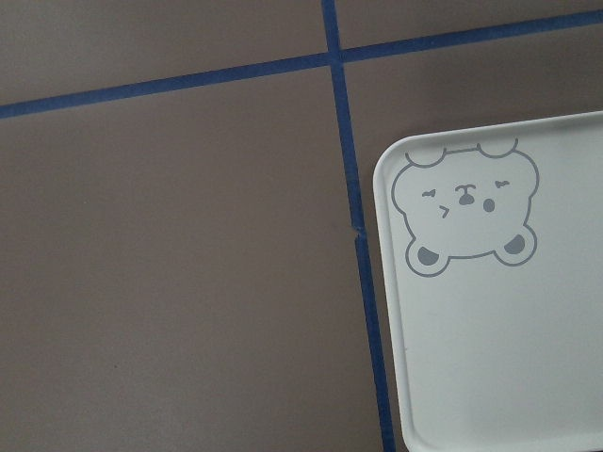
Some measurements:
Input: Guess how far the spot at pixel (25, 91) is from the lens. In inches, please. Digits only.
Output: 13.5
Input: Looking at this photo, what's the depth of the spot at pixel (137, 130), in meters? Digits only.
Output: 0.343
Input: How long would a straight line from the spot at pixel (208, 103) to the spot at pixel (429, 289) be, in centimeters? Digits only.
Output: 22.6
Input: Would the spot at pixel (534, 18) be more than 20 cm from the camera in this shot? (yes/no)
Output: Yes.
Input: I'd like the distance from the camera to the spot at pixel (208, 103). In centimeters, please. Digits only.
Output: 33.9
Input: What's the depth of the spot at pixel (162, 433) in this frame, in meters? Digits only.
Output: 0.368
